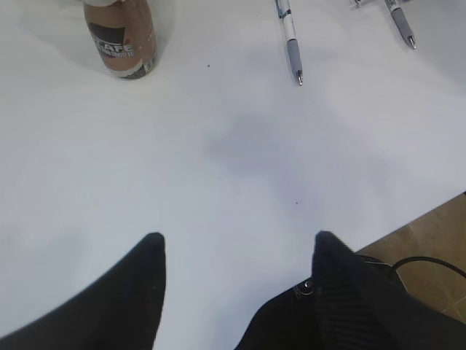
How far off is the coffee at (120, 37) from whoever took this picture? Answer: 31.5 centimetres
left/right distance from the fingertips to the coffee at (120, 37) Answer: 10.2 centimetres to the left
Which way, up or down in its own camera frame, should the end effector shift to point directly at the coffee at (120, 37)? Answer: up
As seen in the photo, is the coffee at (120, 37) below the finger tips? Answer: no
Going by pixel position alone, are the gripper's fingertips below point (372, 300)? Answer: no
